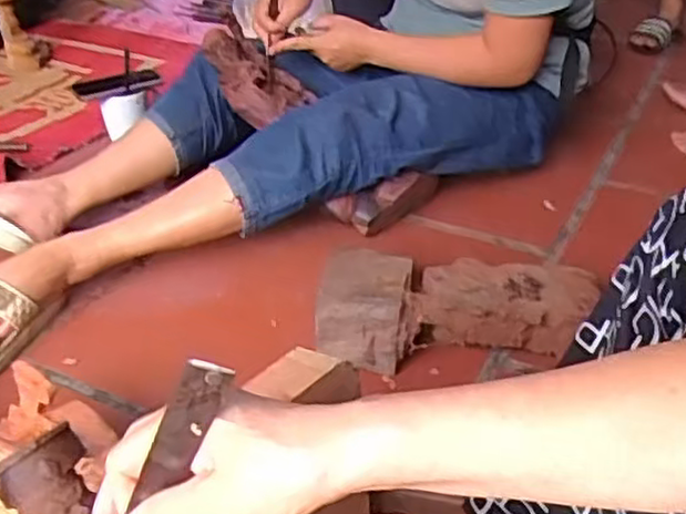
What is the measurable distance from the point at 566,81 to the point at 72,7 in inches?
60.99

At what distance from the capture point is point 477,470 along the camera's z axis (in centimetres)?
32.2

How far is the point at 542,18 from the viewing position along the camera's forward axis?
3.198 feet

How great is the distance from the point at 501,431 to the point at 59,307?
796 mm

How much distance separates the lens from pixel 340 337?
0.87 metres

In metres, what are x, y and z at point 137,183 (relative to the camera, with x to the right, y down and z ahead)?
(-0.312, -0.112, 1.185)

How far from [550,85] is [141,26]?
4.135 ft

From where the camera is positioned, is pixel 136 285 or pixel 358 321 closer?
pixel 358 321

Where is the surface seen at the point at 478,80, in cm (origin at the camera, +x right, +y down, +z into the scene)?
(18.9, -24.6, 108.0)

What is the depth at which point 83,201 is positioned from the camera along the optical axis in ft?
3.69

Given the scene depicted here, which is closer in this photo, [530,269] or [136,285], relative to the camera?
[530,269]

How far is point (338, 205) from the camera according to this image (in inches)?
43.12

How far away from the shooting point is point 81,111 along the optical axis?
58.53 inches

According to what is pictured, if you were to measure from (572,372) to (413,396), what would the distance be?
0.07 metres

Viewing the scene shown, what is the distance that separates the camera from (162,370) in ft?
2.97

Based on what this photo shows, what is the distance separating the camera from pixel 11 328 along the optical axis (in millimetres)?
908

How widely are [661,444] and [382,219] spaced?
81.4 centimetres

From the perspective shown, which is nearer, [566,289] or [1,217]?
[566,289]

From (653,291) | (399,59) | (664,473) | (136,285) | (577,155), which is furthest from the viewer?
(577,155)

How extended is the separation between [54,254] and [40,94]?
797 millimetres

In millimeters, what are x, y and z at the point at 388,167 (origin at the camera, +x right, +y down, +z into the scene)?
(62, -121, 1048)

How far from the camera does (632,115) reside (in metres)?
1.49

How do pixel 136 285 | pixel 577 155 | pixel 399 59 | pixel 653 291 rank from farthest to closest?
pixel 577 155, pixel 399 59, pixel 136 285, pixel 653 291
